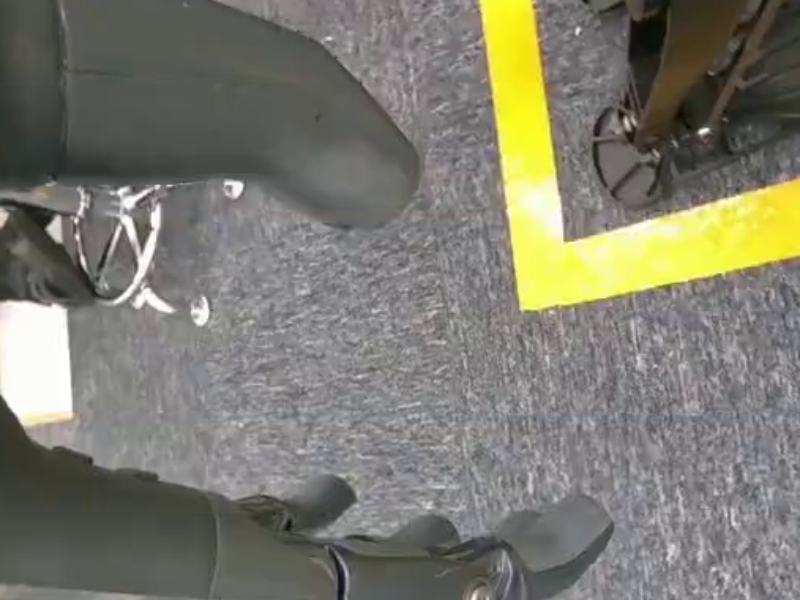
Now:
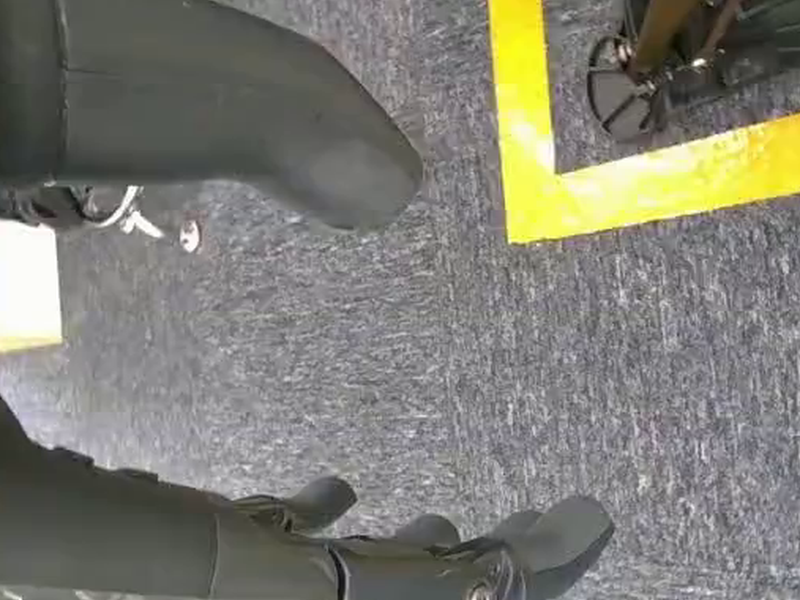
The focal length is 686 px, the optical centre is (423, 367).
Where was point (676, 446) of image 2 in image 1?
[703, 512]
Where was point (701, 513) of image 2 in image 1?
[735, 583]
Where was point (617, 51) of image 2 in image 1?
[622, 122]
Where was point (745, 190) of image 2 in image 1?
[757, 252]
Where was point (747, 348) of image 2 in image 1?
[771, 410]
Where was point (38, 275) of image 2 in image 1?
[51, 356]
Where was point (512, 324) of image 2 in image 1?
[528, 391]
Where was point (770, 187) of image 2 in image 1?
[783, 248]
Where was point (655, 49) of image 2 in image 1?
[660, 120]
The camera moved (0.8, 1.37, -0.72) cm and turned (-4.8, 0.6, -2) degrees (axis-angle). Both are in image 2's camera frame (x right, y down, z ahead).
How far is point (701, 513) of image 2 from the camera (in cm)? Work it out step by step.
Match in image 1: (735, 583)
Lens distortion: small
Corrected for the turn = (735, 583) rotated by (4.8, -0.6, 2) degrees = (713, 531)
Shift in y = 531 - 513 = 18 px
Pixels from centre = 531 - 367 = 164 px
Depth = (focal length × move down - pixels from centre × move ahead) / shift = (686 × 1.37 - 164 × (-0.72)) / 18 = (939.82 - (-118.08)) / 18 = 1057.9 / 18 = 58.8 cm
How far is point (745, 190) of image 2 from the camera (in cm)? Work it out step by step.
Match in image 1: (757, 252)
Lens distortion: small
Corrected for the turn = (757, 252) rotated by (4.8, -0.6, 2) degrees = (759, 205)
Shift in y = 205 - 190 = 15 px
Pixels from centre = 205 - 367 = -162 px
Depth = (focal length × move down - pixels from centre × move ahead) / shift = (686 × 1.37 - (-162) × (-0.72)) / 15 = (939.82 - 116.64) / 15 = 823.18 / 15 = 54.9 cm
